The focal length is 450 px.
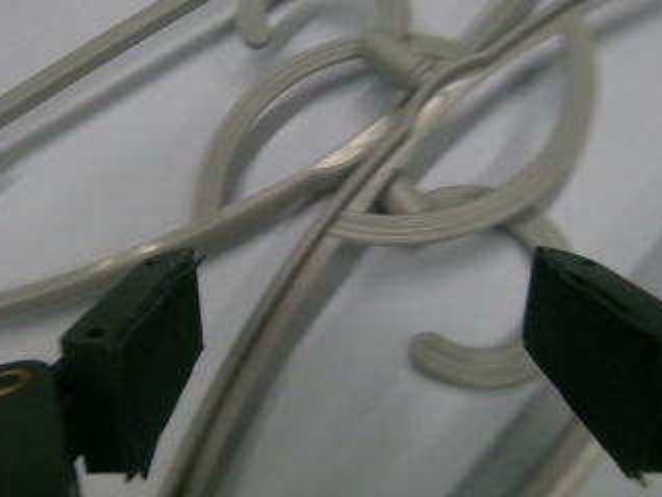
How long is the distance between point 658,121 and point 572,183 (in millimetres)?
45

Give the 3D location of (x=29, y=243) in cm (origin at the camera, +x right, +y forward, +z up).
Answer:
(-10.7, 15.6, 0.2)

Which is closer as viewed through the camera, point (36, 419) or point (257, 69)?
point (36, 419)

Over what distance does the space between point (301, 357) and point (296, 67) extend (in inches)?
4.20

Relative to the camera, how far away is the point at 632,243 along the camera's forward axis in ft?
0.485

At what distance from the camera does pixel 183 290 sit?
8.4cm

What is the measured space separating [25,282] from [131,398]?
113 mm

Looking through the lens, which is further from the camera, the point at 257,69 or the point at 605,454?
the point at 257,69

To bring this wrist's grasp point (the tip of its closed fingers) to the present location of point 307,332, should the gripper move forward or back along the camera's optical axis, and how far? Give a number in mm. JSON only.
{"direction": "forward", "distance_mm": 26}

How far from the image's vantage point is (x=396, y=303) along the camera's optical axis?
14.2cm

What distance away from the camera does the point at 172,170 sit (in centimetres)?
16.5

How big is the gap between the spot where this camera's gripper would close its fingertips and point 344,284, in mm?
32

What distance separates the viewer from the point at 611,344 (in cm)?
7.3

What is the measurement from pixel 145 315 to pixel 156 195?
10.2cm

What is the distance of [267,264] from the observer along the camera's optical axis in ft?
0.489

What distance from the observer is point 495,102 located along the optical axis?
17.2 centimetres

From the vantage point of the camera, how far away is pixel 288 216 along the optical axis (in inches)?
6.11

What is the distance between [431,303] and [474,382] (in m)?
0.026

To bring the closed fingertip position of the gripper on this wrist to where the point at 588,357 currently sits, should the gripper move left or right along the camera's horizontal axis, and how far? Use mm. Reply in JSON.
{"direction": "right", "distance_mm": 38}

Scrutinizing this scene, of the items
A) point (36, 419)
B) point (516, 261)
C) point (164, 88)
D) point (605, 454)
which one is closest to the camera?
point (36, 419)

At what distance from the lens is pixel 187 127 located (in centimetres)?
17.3

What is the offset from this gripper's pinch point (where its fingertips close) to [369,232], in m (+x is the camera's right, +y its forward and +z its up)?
(0.005, 0.023, 0.012)

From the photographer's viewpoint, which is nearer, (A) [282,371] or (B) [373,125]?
(A) [282,371]

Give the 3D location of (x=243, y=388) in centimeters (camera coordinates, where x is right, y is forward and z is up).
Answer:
(-2.5, 12.8, -4.0)

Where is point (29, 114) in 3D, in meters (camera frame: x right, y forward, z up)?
(-0.123, 0.178, 0.055)

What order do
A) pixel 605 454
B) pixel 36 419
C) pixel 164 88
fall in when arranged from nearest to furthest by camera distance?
pixel 36 419 → pixel 605 454 → pixel 164 88

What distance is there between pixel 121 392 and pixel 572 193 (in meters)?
0.151
